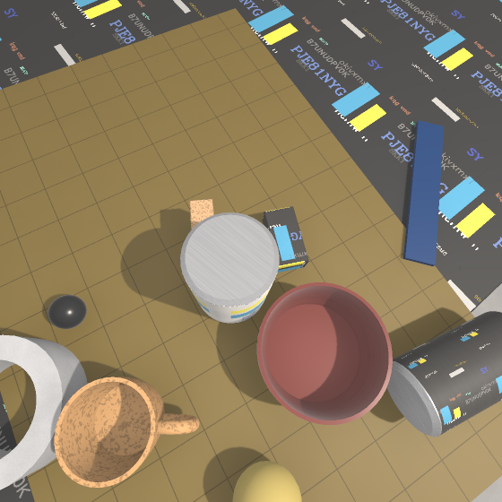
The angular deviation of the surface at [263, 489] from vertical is 54°.
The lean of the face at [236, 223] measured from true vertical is 90°.
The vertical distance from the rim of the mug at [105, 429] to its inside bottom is 5 cm.
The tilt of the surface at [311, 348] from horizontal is 0°.
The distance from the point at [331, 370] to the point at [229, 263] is 16 cm.
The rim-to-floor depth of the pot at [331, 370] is 5 cm.
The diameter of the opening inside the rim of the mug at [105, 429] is 7 cm.
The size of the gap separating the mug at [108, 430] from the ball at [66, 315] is 6 cm.
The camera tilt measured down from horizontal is 71°.
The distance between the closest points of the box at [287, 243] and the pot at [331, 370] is 3 cm.
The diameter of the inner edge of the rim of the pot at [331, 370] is 11 cm.
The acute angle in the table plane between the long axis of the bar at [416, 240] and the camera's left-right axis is 76°.
